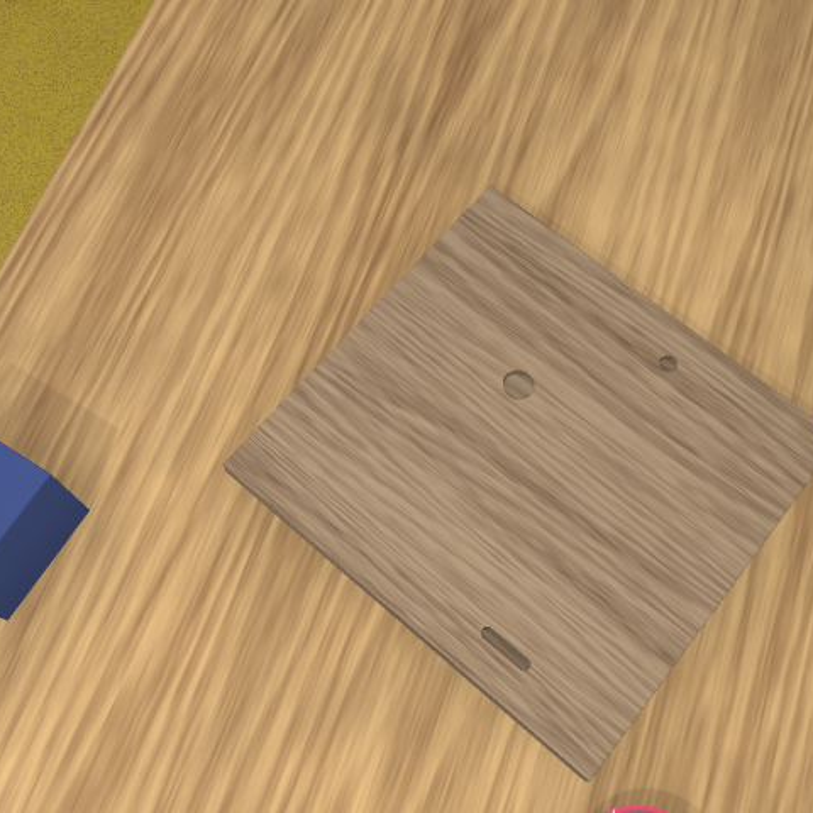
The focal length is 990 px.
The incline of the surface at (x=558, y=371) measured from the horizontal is 0 deg.
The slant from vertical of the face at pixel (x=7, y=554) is 0 deg.
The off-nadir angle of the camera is 21 deg.
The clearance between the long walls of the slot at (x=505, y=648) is 6mm.
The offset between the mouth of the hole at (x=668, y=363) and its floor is 6mm.
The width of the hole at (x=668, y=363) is 9mm.
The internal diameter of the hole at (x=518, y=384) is 15mm.
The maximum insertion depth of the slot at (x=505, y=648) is 10mm.
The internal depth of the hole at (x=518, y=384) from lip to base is 6mm.
